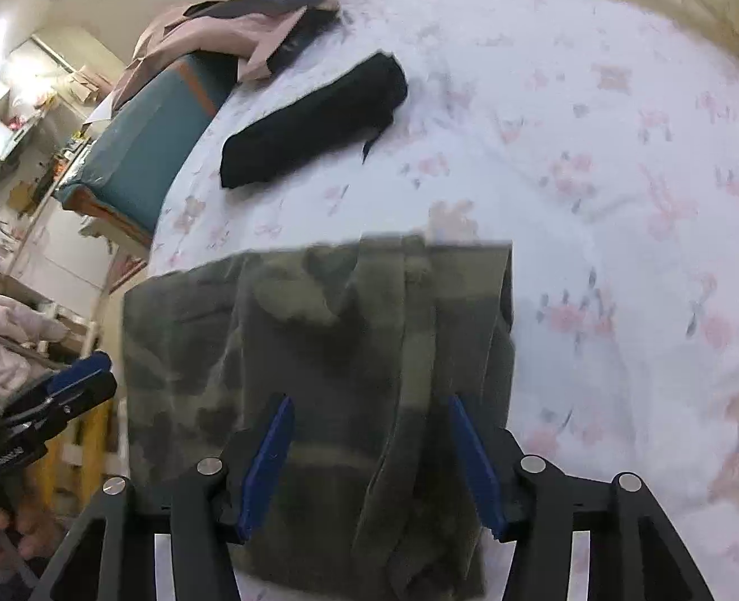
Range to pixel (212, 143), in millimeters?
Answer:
575mm
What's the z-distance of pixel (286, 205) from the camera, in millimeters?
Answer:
381mm
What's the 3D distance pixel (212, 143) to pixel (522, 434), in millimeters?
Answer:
681mm
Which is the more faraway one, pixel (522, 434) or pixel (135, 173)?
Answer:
Pixel (135, 173)
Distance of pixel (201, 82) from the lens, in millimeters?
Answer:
680mm
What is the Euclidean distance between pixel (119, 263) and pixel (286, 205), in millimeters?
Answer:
2601mm
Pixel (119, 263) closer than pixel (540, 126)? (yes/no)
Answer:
No
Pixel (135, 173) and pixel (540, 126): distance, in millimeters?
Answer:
605mm
